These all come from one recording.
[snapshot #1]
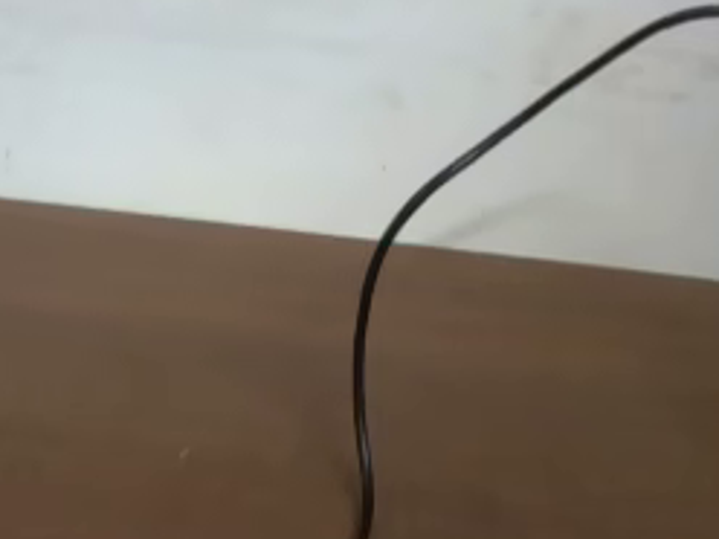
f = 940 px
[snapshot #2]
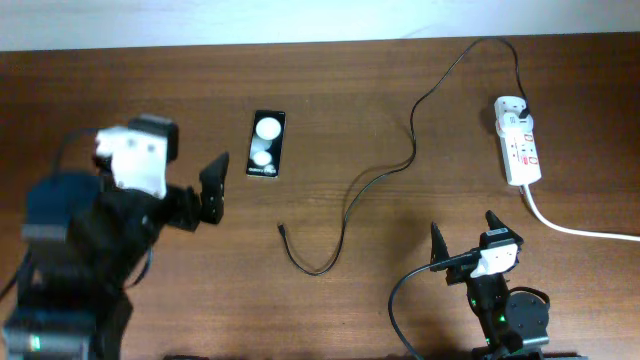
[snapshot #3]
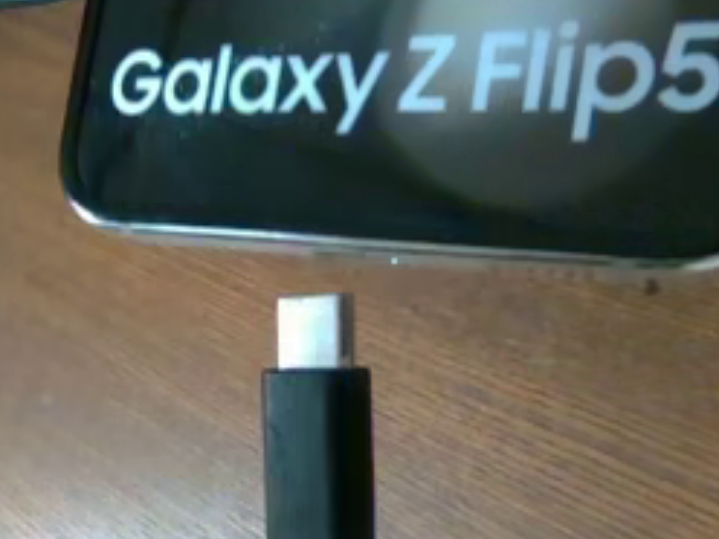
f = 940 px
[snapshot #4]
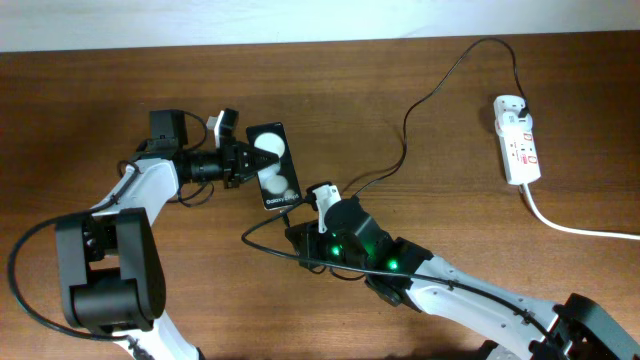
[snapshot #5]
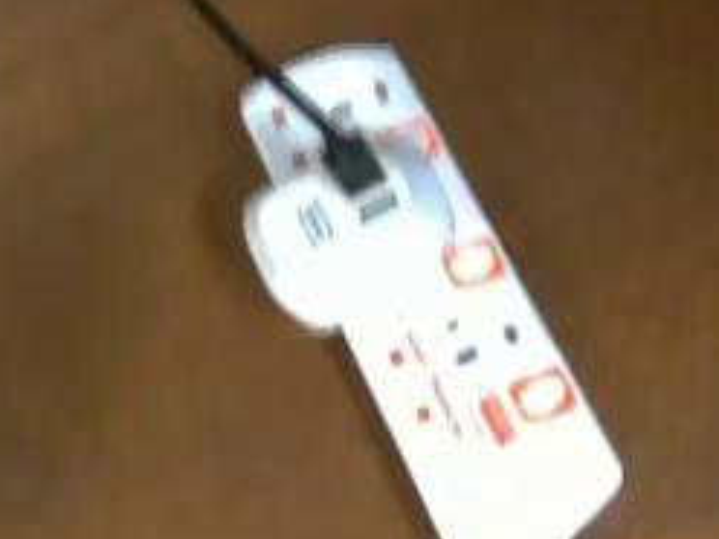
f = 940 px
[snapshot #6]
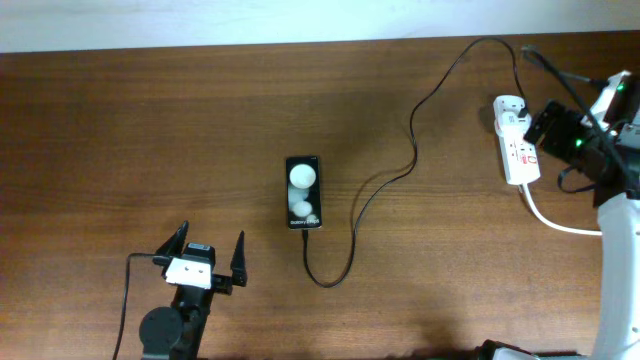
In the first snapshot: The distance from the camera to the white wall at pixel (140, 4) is 596 mm.
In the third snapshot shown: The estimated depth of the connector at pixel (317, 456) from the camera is 84 mm.
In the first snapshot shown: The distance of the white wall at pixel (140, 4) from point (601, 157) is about 301 mm.
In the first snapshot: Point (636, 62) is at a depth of 564 mm.
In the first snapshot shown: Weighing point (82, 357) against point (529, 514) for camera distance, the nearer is point (529, 514).
